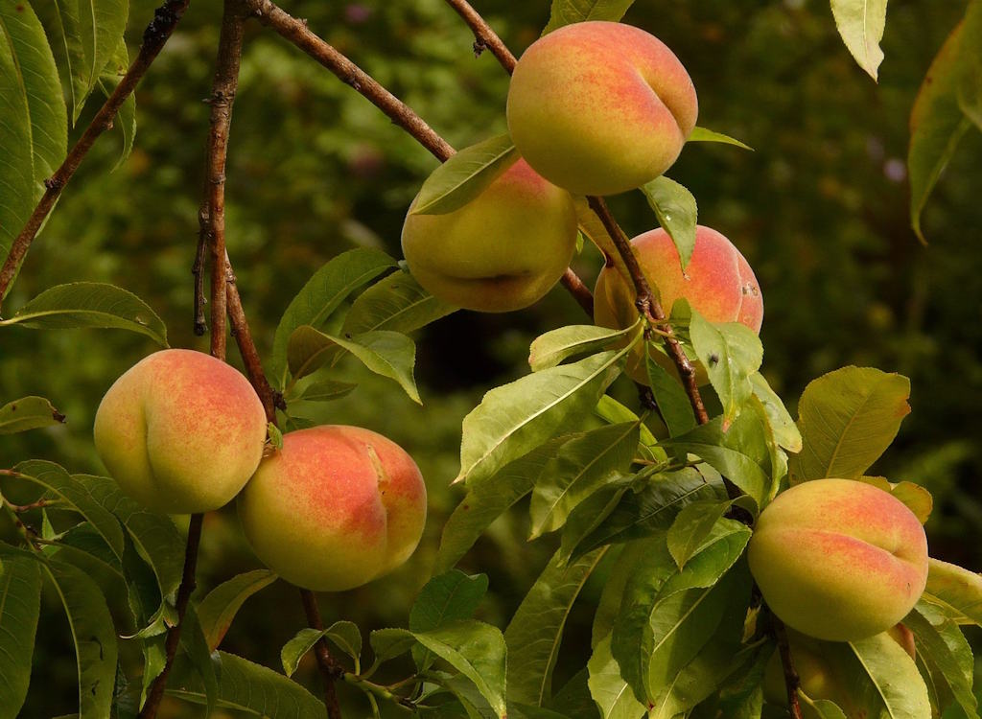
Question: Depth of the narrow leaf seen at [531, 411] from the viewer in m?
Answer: 0.690

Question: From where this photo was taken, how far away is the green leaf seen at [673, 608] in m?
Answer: 0.697

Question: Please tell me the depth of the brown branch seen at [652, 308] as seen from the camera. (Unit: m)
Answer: 0.720

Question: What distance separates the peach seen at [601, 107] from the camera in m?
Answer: 0.652

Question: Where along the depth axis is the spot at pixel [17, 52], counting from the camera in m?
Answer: 0.768

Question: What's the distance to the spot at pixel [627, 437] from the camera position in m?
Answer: 0.723

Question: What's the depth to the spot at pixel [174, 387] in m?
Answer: 0.703

